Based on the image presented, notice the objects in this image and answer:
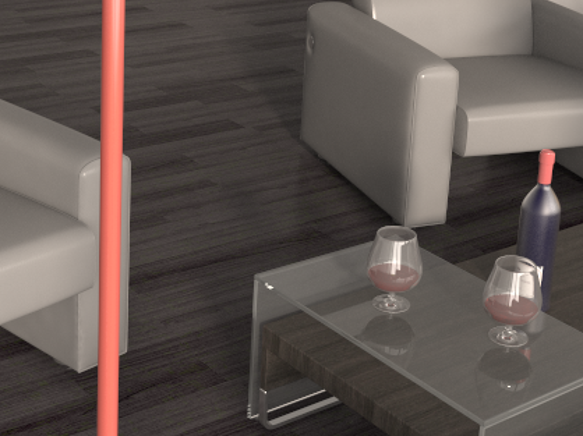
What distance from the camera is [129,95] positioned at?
4.88 m

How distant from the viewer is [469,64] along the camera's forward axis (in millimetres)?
4059

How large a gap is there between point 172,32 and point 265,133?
4.76 ft

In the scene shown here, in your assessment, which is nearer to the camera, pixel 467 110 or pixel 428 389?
pixel 428 389

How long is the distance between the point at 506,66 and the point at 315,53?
65cm

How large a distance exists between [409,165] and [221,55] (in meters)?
2.05

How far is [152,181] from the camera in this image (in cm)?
405

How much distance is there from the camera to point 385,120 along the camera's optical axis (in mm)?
3714

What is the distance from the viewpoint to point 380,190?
3807 millimetres

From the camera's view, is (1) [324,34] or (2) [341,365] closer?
(2) [341,365]

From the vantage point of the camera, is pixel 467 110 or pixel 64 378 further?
pixel 467 110

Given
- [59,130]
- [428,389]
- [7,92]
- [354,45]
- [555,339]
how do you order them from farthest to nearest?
1. [7,92]
2. [354,45]
3. [59,130]
4. [555,339]
5. [428,389]

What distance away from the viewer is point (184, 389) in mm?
2889

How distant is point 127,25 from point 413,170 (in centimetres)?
263

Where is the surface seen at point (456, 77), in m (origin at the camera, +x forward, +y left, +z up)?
(3.58, -0.48, 0.41)

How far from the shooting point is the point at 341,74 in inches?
157

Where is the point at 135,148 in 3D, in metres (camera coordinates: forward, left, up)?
(4.33, 0.54, 0.24)

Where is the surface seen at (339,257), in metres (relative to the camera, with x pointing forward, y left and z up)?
(2.74, -0.11, -0.08)

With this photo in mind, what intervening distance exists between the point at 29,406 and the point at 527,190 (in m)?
1.97

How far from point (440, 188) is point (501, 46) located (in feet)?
2.74

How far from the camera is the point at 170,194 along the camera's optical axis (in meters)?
3.96

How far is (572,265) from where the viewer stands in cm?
300

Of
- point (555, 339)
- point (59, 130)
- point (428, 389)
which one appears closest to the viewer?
point (428, 389)
